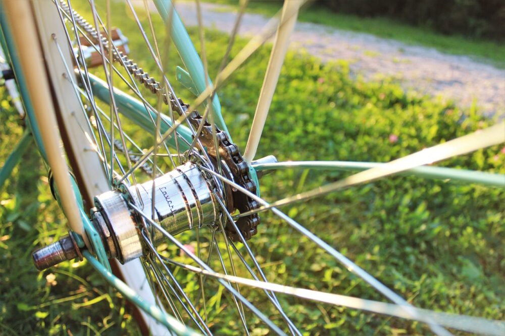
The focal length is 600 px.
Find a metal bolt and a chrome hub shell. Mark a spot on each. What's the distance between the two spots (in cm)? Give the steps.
Metal bolt: pixel (56, 253), depth: about 35.2 cm
Chrome hub shell: pixel (168, 208), depth: about 35.5 cm
Gap across the image: about 7.0 cm
Depth gap = 35.5 - 35.2 = 0.3 cm
Total distance = sqrt(gap across the image^2 + depth gap^2) = sqrt(7.0^2 + 0.3^2) = 7.0 cm
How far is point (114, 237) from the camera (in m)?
0.344
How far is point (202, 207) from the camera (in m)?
0.363
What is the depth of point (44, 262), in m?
0.354
